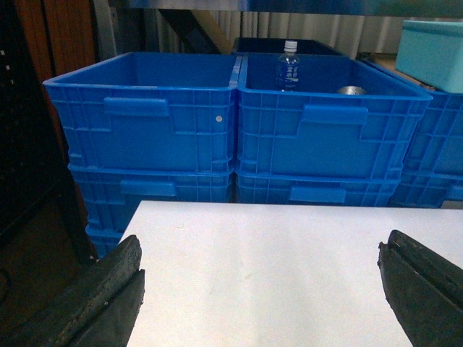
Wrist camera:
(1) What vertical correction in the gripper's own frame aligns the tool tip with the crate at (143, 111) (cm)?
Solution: down 7.5
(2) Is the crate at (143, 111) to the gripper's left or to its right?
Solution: left
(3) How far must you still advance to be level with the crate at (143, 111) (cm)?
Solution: 38.7
